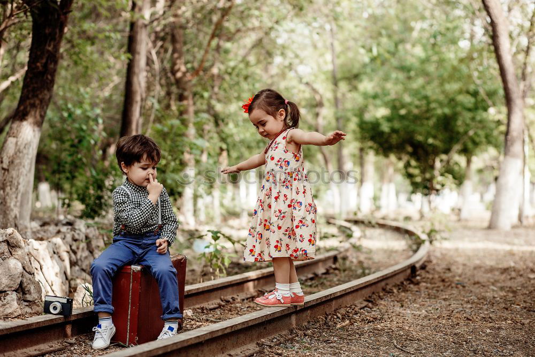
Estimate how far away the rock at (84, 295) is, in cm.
483.6
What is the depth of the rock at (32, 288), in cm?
451.6
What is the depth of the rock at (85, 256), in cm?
650.4
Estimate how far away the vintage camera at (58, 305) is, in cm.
358.2
